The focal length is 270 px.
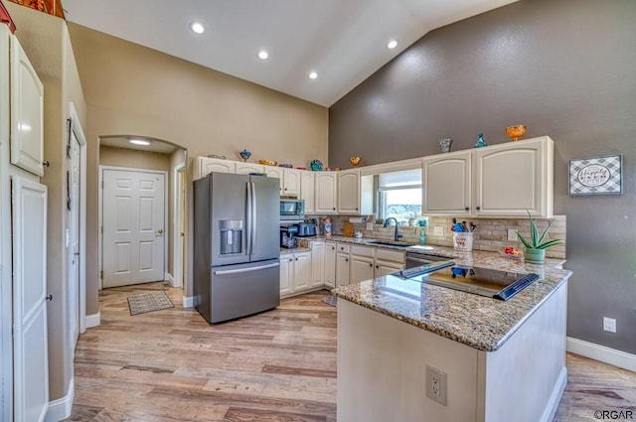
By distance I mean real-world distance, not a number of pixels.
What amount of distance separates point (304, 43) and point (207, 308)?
3.56m

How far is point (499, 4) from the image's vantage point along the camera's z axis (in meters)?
2.98

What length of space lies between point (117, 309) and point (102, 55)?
3.14m

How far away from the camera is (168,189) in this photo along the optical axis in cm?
499

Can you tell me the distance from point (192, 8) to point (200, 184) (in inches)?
75.0

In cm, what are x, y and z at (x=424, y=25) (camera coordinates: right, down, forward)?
(139, -243, 352)

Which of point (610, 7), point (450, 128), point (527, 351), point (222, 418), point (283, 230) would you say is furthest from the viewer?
point (283, 230)

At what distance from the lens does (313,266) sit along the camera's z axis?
4227 millimetres

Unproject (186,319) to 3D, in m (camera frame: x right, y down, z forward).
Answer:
(-1.61, 1.33, 3.31)

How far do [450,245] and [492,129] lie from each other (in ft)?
4.82

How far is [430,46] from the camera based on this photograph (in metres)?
3.66

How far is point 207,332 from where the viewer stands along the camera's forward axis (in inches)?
117

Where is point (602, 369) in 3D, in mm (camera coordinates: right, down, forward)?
(2446, 1366, 2318)

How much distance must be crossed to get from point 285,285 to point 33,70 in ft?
10.7

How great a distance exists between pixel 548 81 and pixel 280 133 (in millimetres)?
3481

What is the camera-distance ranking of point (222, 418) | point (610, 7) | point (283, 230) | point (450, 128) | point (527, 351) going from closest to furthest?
point (527, 351), point (222, 418), point (610, 7), point (450, 128), point (283, 230)

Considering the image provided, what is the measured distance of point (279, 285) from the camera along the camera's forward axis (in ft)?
12.3

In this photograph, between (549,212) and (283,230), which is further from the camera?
(283,230)

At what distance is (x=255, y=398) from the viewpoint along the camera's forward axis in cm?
196

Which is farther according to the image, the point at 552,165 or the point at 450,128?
the point at 450,128

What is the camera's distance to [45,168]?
1.68m

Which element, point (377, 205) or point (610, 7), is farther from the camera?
point (377, 205)

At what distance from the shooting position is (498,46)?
3.04 metres
